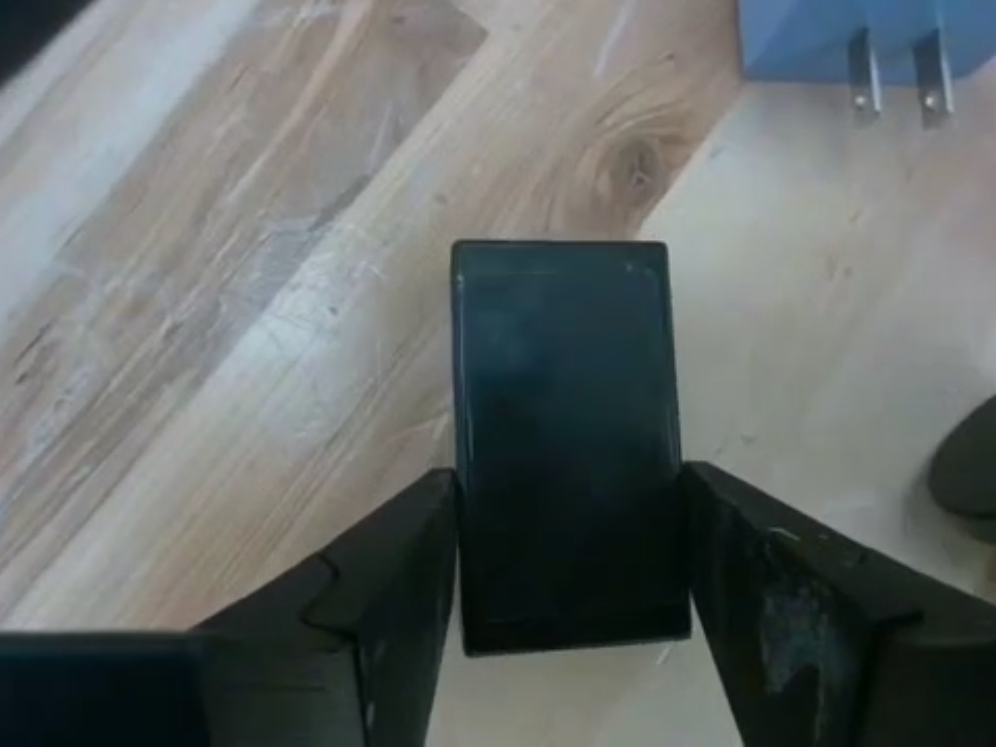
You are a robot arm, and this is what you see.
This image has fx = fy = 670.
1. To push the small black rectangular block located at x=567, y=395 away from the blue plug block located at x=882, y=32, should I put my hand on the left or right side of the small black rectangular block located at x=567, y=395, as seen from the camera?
Right
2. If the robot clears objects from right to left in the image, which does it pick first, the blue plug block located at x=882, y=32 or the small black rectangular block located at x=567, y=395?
The blue plug block
